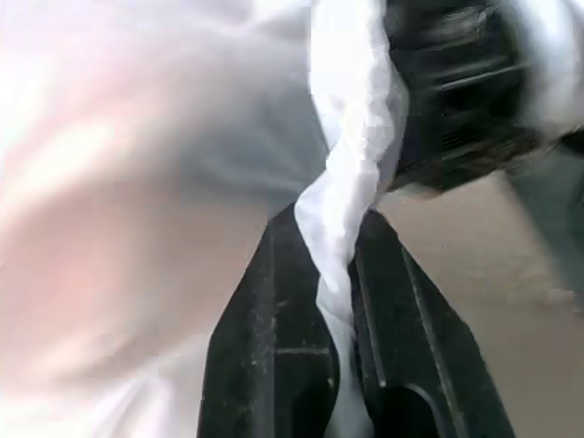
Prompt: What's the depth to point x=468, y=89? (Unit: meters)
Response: 0.128 metres

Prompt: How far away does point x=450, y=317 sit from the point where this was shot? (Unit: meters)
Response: 0.069 metres

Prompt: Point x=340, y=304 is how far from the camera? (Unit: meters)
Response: 0.070 metres

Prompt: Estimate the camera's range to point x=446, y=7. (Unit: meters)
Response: 0.128 metres

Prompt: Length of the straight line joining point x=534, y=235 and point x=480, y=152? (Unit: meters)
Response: 0.188 metres

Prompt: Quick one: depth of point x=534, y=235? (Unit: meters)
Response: 0.307 metres

